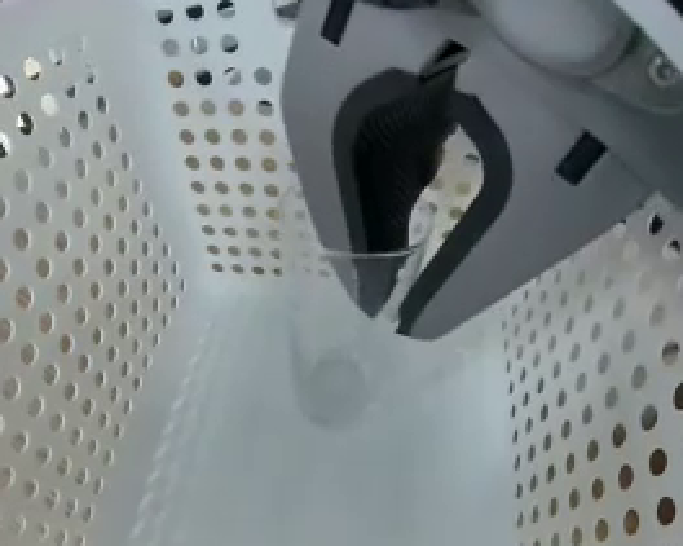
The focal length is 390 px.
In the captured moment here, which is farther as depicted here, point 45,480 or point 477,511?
point 477,511

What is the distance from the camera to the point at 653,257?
128mm

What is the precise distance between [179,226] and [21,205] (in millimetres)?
107

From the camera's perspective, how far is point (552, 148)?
83mm

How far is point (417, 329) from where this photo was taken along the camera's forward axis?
0.134 metres

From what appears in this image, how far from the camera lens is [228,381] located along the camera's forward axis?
233 mm

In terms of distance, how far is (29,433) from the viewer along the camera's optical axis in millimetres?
130

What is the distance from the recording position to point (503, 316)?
0.247m

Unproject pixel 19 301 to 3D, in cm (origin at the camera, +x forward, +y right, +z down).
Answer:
(13.3, -12.9, 0.4)

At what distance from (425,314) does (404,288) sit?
0.012 m

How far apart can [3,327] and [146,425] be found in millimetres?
109

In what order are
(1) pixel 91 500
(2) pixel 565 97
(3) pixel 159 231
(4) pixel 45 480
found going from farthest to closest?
1. (3) pixel 159 231
2. (1) pixel 91 500
3. (4) pixel 45 480
4. (2) pixel 565 97

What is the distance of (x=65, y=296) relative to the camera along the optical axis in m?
0.160

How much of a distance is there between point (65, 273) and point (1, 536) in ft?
0.392

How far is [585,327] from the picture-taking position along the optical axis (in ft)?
0.530

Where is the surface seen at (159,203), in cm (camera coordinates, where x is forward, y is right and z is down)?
(22.3, -10.5, -4.4)

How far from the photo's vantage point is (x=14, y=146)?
12.9 centimetres

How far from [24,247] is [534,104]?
178mm

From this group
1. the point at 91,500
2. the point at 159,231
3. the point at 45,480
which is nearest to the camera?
the point at 45,480

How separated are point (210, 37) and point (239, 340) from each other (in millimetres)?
174

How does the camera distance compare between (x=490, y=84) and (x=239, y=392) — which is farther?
(x=239, y=392)

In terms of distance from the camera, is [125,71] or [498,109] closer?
[498,109]

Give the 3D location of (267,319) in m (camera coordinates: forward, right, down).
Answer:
(0.263, -0.050, 0.031)
